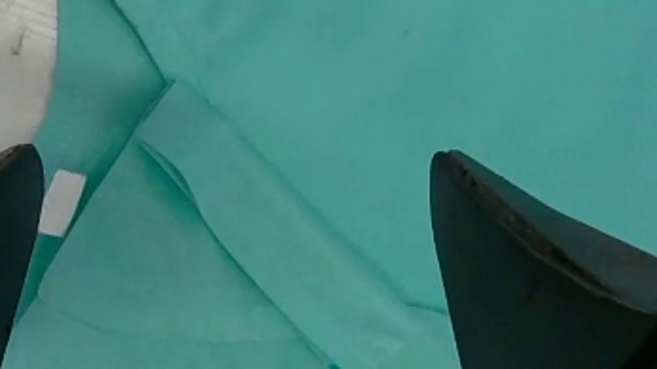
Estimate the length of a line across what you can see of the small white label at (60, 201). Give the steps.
Real span ≈ 2.5 cm
Endpoints: (50, 234), (70, 173)
Span in pixels = sqrt((70 - 50)^2 + (234 - 173)^2) = 64 px
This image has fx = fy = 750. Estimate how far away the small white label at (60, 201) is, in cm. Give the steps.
Distance = focal length * real span / span in pixels = 750 * 2.5 / 64 = 29.3 cm
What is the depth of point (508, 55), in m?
0.385
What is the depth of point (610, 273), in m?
0.084
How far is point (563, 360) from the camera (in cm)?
8.3
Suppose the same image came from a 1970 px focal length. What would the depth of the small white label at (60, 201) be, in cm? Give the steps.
Distance = focal length * real span / span in pixels = 1970 * 2.5 / 64 = 77.0 cm
